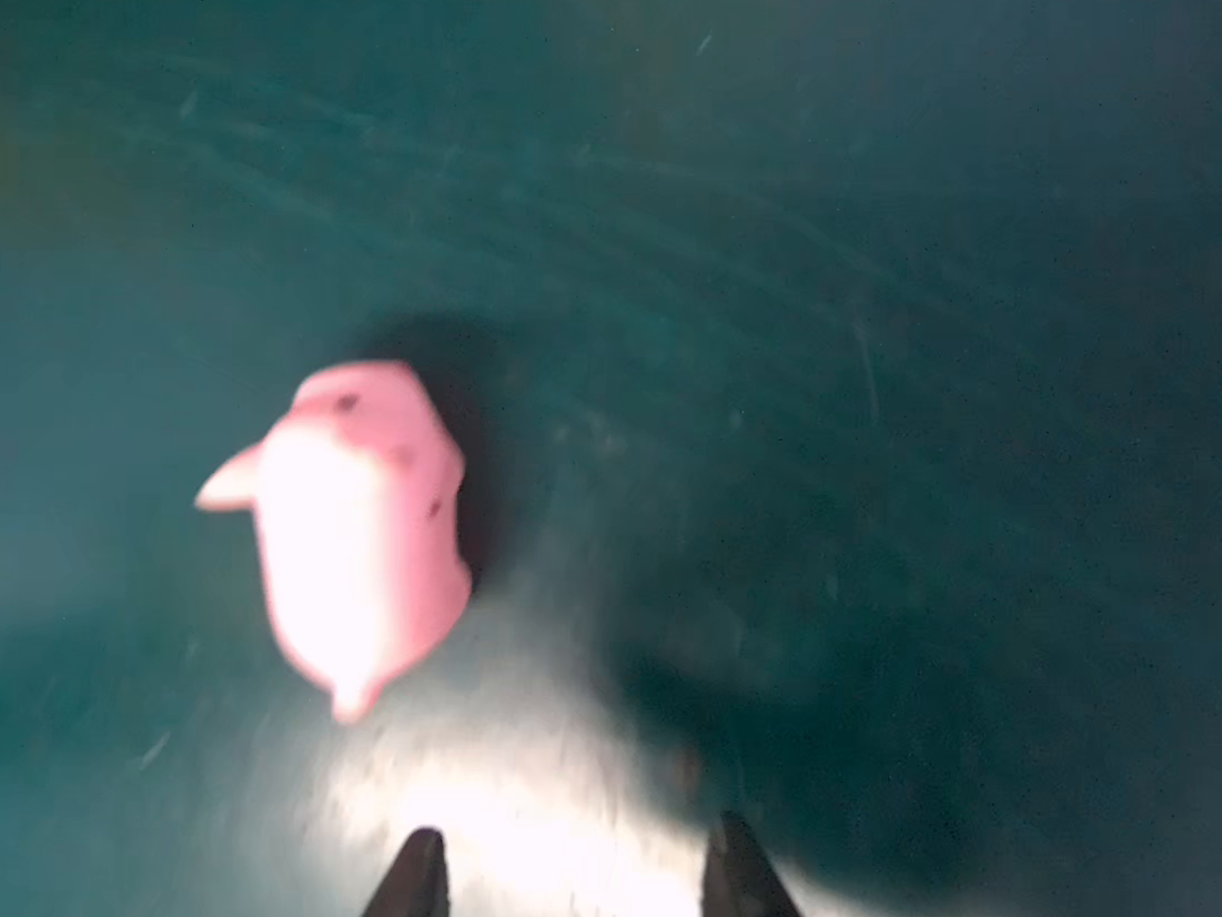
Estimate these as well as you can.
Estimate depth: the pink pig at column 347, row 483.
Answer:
10.5 cm
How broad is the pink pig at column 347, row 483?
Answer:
3.4 cm
